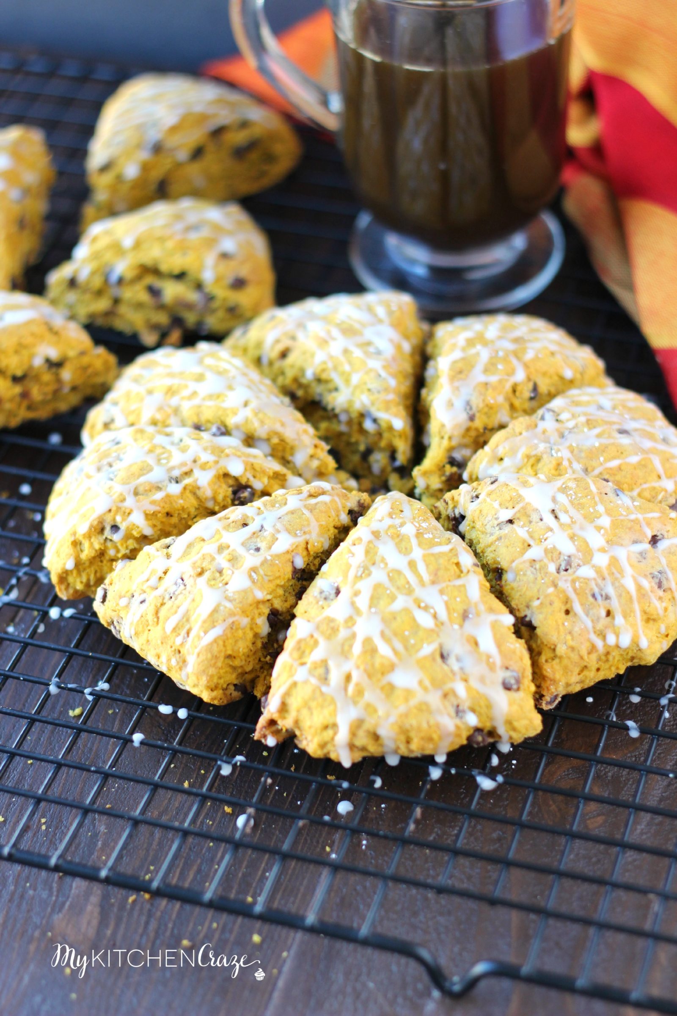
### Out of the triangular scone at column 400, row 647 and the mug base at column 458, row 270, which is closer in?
The triangular scone.

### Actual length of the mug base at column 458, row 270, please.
7.3 cm.

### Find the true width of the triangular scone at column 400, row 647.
6.9 cm.

